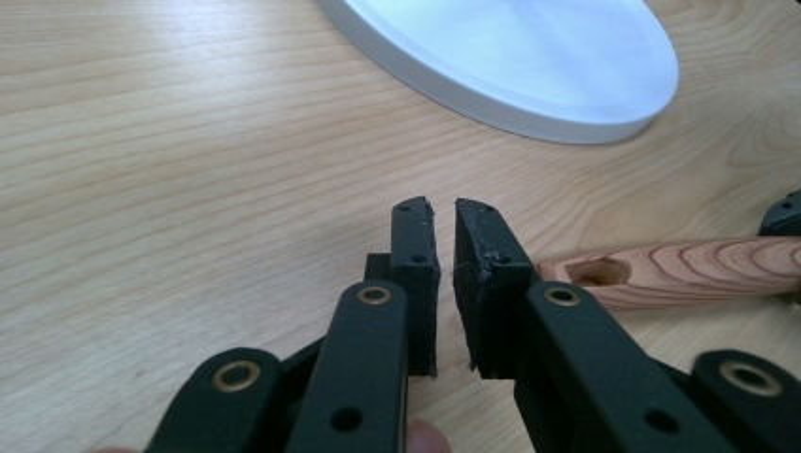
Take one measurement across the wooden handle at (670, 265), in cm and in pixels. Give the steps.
Physical span ≈ 2.0 cm
Endpoints: (668, 244), (674, 304)
Span in the image = √((674 − 668)² + (304 − 244)²) = 60 px
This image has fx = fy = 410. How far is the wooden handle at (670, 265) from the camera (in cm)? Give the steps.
Distance from the camera = focal length × physical span ÷ span in the image = 410 × 2.0 ÷ 60 = 13.7 cm
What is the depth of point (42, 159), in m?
0.105
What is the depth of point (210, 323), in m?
0.096
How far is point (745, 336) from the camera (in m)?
0.145
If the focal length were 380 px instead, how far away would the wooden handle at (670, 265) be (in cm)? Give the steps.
Distance from the camera = focal length × physical span ÷ span in the image = 380 × 2.0 ÷ 60 = 12.7 cm
